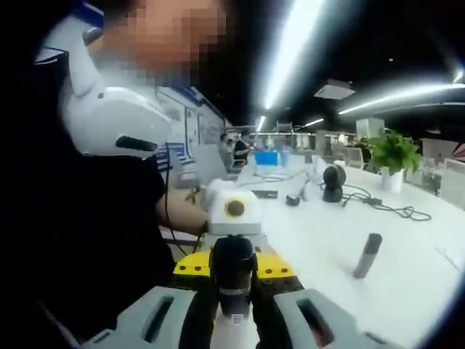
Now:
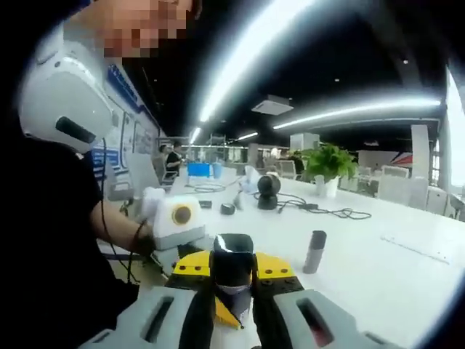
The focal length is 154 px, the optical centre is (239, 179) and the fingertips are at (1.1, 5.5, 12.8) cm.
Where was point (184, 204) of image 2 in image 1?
[236, 198]
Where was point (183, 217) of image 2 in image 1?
[236, 210]
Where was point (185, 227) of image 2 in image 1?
[238, 219]
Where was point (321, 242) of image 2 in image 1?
[375, 246]
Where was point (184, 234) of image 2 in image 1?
[236, 226]
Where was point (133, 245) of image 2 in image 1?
[199, 231]
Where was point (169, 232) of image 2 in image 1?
[222, 223]
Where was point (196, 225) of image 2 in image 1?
[249, 218]
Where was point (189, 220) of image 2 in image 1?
[243, 213]
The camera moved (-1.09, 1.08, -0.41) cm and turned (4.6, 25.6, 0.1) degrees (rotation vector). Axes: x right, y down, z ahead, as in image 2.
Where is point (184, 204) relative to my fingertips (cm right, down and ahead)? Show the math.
Same point in image 1: (236, 198)
Lens distortion: too large to triangulate
Depth by eye ≈ 18.3 cm
Right of the camera ≈ -7.0 cm
Down from the camera ≈ 3.2 cm
Offset = (right, down, depth) - fingertips = (-7.0, 3.2, 18.3) - (1.1, 5.5, 12.8) = (-8.1, -2.3, 5.5) cm
Between the fingers? no
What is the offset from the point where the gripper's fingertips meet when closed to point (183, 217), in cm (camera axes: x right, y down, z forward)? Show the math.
Same point in image 1: (236, 210)
Lens distortion: too large to triangulate
Depth by eye ≈ 18.1 cm
Right of the camera ≈ -7.1 cm
Down from the camera ≈ 4.8 cm
Offset = (right, down, depth) - fingertips = (-7.1, 4.8, 18.1) - (1.1, 5.5, 12.8) = (-8.2, -0.7, 5.3) cm
Between the fingers? no
